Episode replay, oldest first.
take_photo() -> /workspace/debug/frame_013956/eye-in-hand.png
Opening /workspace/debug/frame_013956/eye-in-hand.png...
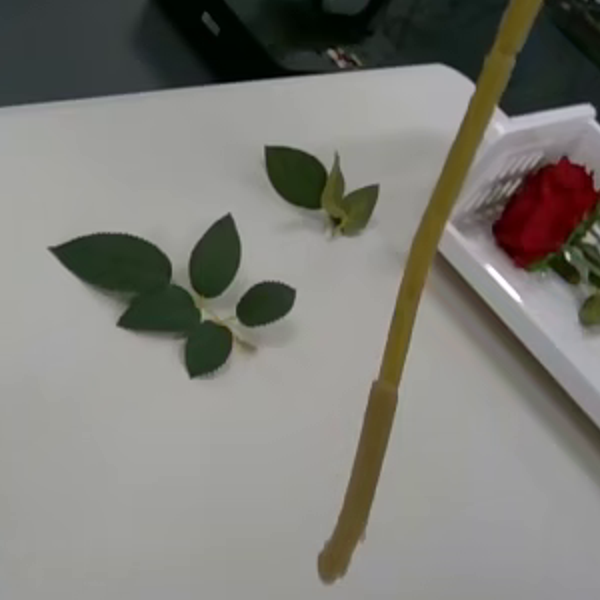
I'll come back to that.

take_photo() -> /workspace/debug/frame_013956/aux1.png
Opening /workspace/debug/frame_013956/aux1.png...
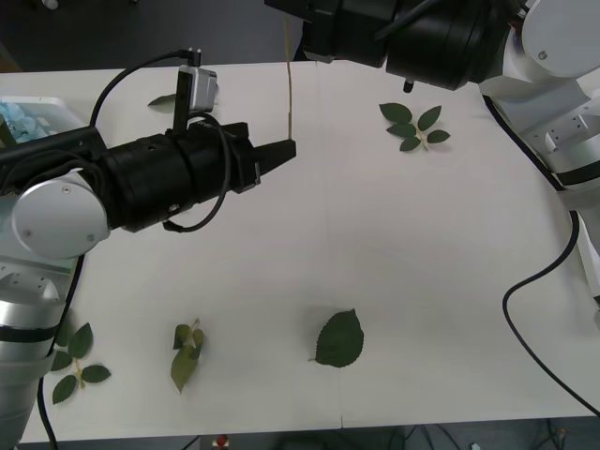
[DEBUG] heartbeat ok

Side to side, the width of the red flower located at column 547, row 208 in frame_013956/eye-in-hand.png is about 6.4 cm.
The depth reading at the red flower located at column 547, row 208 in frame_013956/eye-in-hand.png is 72.0 cm.
